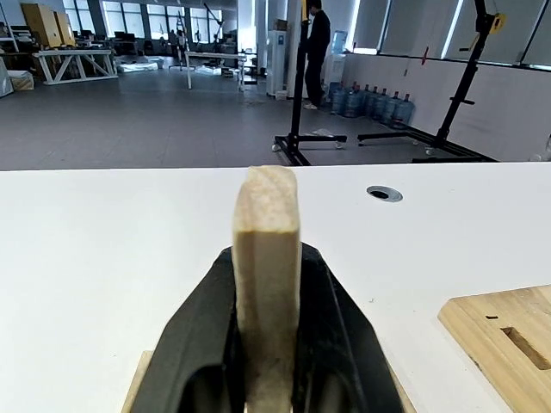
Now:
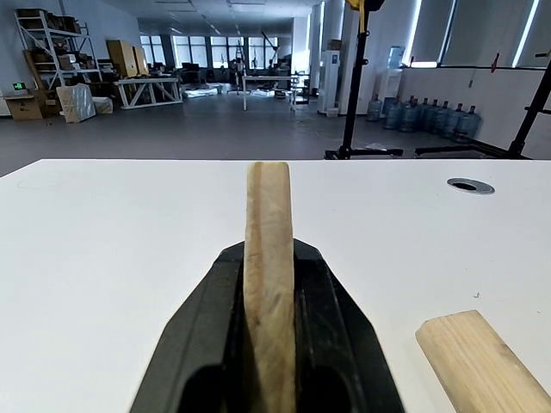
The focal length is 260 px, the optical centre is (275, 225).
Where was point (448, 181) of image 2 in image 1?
[368, 189]
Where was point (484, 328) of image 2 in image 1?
hidden
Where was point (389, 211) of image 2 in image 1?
[319, 221]
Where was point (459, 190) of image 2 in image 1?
[374, 198]
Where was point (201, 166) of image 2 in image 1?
[146, 177]
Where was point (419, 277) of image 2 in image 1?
hidden
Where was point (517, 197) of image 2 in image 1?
[418, 203]
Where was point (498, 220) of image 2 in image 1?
[399, 226]
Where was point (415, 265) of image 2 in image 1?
hidden
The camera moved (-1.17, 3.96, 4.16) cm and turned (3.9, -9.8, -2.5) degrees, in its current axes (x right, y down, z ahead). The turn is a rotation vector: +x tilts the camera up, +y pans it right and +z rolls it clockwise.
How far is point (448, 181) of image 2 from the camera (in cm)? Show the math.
Same point in image 1: (368, 189)
Lens distortion: small
Corrected for the turn = (368, 189) rotated by (-3.9, 9.8, 2.5) degrees = (422, 210)
Parallax in y = 210 − 181 = 29 px
Pixels from centre = 210 − 225 = -15 px
Depth = (focal length × move down − pixels from centre × move ahead) / parallax = (260 × 3.96 − (-15) × 4.16) / 29 = (1029.6 − (-62.4)) / 29 = 1092 / 29 = 37.7 cm
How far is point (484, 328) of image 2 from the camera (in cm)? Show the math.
Same point in image 1: hidden, so can't triangulate
Depth ≈ 14.2 cm
